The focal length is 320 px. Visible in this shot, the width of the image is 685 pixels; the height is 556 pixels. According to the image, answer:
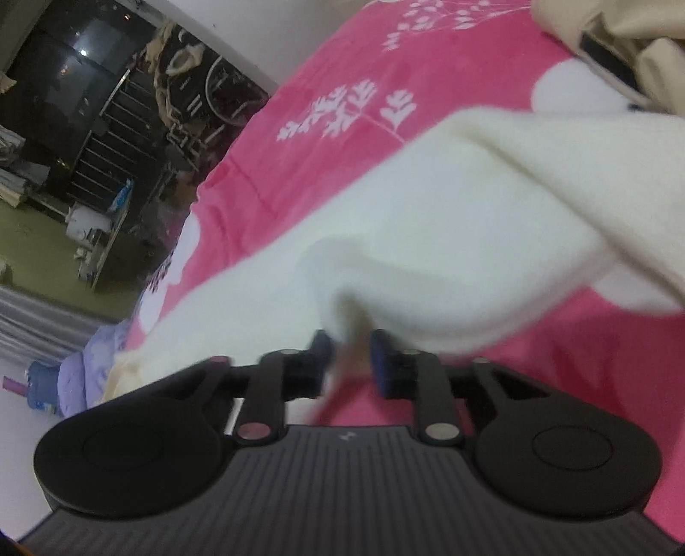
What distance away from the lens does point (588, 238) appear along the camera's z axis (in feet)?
0.31

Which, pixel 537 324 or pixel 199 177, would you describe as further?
pixel 199 177

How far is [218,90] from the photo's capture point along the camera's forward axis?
1339 mm

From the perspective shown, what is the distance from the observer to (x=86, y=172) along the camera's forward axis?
198.8 centimetres

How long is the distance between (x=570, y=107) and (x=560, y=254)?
82 mm

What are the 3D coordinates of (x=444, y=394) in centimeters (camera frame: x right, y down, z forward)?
(2.3, 2.9, 7.3)

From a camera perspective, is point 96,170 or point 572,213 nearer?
point 572,213

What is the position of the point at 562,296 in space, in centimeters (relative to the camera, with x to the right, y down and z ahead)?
(8.0, 0.7, 10.1)

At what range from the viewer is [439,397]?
0.07 m

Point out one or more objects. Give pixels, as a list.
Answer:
- garment [428,235]

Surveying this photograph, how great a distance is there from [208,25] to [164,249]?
1.24m

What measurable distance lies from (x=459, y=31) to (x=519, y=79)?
0.10 meters

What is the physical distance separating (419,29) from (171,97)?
165.0 centimetres

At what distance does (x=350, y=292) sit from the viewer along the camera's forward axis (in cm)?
13.6

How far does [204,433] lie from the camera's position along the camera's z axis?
0.180 feet

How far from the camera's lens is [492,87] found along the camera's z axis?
0.483 feet

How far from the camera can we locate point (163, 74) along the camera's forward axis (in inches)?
46.66

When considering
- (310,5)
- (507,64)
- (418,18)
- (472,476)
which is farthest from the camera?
(310,5)
